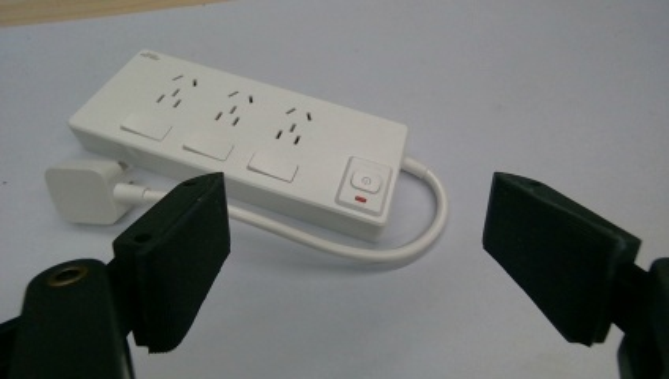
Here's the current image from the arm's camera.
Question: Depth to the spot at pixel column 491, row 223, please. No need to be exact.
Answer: Maybe 4 in.

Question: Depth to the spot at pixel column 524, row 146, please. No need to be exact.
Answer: Maybe 11 in.

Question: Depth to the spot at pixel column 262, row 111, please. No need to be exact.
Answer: Maybe 10 in.

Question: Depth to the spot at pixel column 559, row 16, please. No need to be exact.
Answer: Maybe 16 in.

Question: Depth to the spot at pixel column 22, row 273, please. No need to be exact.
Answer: Maybe 8 in.

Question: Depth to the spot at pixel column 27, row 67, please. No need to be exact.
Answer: Maybe 11 in.

